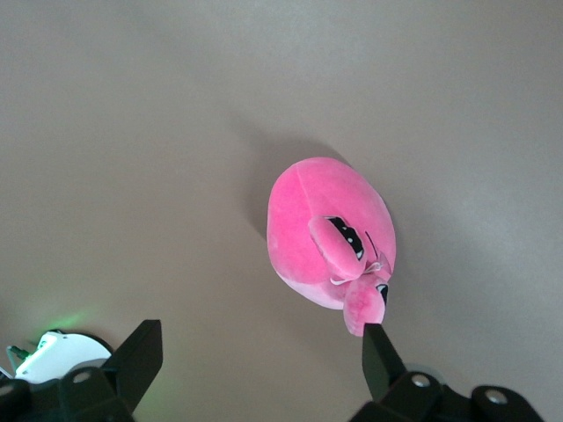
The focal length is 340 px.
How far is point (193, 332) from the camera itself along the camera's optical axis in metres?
0.563

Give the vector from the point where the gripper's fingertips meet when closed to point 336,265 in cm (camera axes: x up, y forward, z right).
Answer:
(2.2, 10.9, 5.2)

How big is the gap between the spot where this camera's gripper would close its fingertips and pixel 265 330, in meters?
0.391

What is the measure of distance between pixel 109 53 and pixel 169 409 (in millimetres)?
604

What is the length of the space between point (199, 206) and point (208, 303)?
0.162 m

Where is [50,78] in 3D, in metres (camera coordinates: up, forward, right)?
(0.189, 0.469, -0.324)

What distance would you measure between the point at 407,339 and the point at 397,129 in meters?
0.303

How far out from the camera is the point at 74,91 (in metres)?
0.469

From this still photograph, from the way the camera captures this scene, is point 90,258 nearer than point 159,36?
No

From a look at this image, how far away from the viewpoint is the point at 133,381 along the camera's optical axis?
4.91 inches

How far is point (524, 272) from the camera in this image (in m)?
0.438

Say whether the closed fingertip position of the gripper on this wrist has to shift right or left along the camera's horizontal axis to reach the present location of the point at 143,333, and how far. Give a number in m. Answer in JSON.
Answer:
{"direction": "left", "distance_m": 0.046}

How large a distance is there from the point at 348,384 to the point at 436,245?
267mm

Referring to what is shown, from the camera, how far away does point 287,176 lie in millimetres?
382

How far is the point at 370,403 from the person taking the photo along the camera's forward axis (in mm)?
89

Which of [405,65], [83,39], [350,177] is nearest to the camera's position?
[350,177]

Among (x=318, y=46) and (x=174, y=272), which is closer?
(x=318, y=46)

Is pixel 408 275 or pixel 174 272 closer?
pixel 408 275

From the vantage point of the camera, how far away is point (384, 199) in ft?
1.447

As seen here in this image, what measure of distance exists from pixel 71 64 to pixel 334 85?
355mm

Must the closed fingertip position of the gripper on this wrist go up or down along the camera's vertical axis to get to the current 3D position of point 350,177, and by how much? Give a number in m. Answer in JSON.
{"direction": "up", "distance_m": 0.102}

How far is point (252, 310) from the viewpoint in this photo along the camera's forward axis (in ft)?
1.738

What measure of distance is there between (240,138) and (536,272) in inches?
16.55

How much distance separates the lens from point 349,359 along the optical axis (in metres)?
0.525

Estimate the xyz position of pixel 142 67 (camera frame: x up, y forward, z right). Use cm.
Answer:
(19.3, 44.2, -18.4)

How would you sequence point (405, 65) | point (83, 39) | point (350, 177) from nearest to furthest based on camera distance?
1. point (350, 177)
2. point (405, 65)
3. point (83, 39)

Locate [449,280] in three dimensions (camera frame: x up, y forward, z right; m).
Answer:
(-0.090, 0.459, 0.225)
